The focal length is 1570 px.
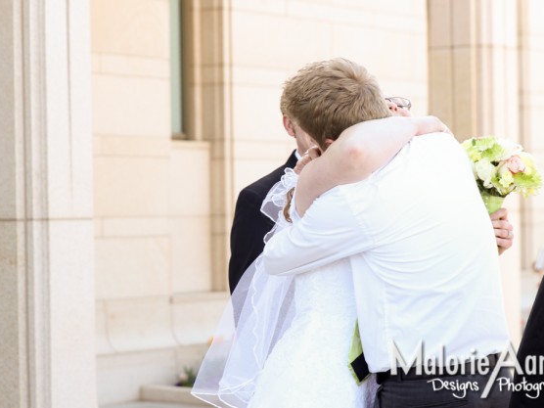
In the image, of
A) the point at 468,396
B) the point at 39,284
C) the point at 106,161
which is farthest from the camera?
the point at 106,161

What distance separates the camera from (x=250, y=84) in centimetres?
1409

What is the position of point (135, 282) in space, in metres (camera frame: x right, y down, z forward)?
(-1.12, 0.64, 12.87)

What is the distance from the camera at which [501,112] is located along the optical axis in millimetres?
13683

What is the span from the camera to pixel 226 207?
1389cm

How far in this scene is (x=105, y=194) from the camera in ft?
41.7

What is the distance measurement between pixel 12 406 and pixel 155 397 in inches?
151

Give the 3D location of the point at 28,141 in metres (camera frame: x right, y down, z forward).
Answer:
(-1.28, -0.33, 8.25)

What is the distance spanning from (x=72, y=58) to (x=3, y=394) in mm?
1835

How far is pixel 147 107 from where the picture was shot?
43.1 ft

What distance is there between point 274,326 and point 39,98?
3.76 metres

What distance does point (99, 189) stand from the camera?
12.7 m

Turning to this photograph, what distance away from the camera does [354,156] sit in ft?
14.2

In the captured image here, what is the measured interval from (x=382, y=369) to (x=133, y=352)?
8.20 metres

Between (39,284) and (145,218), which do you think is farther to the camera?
(145,218)

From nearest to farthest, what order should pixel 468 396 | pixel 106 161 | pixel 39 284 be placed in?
pixel 468 396
pixel 39 284
pixel 106 161

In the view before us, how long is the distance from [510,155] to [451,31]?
29.9 feet

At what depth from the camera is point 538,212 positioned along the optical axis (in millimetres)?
19480

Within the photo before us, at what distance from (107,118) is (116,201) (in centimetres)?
67

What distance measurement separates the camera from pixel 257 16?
14128 millimetres

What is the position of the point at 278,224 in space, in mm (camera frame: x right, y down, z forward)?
(20, 65, 4959)

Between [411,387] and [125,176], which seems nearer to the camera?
[411,387]
